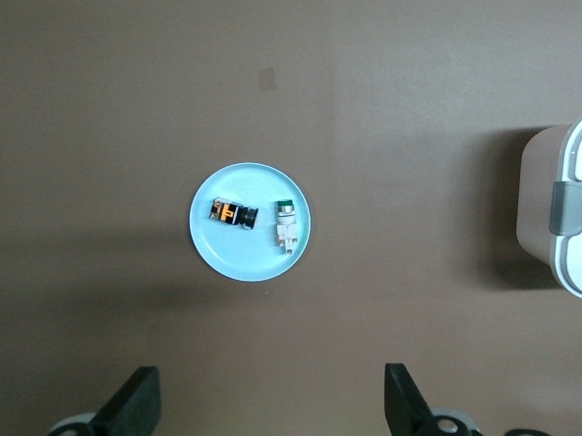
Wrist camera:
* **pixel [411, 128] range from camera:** 0.57 metres
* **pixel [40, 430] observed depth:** 0.67 metres
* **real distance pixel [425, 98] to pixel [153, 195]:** 0.44 metres
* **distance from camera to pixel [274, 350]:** 0.64 metres
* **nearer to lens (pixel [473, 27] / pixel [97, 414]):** Pixel [97, 414]
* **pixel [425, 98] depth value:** 0.56 metres
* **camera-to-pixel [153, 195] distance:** 0.60 metres
